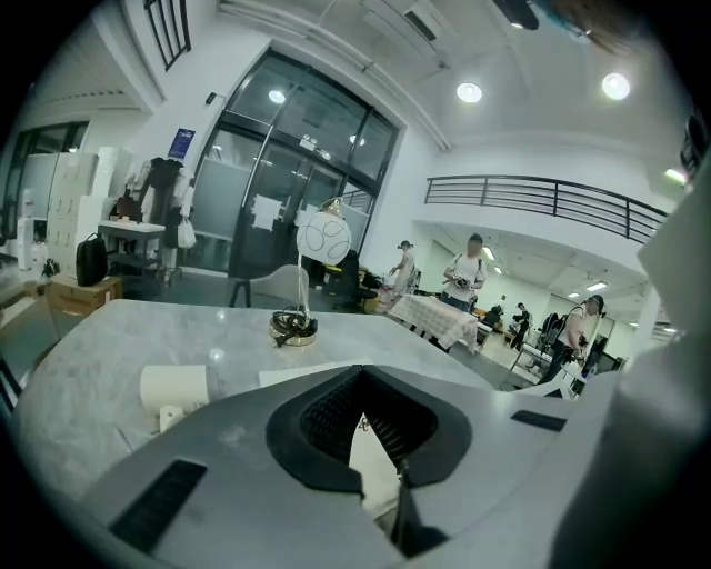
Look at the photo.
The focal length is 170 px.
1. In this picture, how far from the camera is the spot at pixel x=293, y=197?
270.2 centimeters
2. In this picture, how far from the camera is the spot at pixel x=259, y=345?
37.6 centimeters
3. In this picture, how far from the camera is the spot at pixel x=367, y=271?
328.4 centimeters
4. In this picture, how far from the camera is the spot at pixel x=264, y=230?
262.4 centimeters
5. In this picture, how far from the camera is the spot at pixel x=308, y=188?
277.9 centimeters
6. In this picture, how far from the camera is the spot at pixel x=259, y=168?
219.9 centimeters
